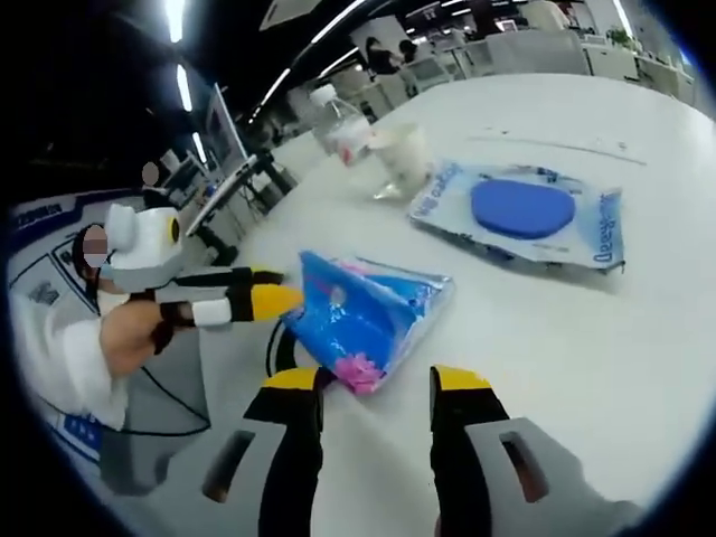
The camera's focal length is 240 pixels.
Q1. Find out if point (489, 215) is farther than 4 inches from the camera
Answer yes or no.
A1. yes

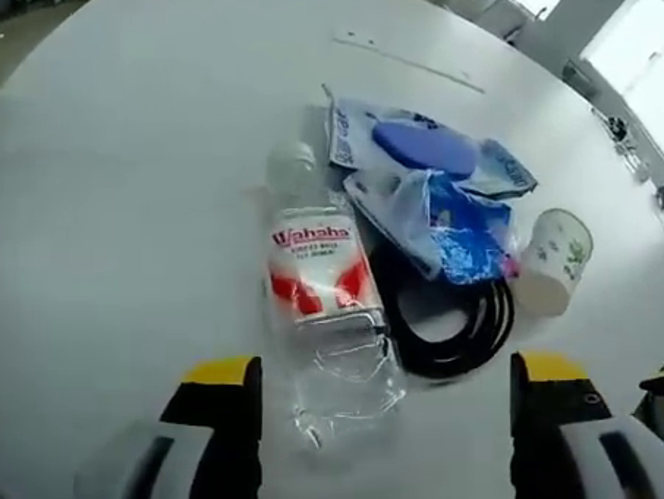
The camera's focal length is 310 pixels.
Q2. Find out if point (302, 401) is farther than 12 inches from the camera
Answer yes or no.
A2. no

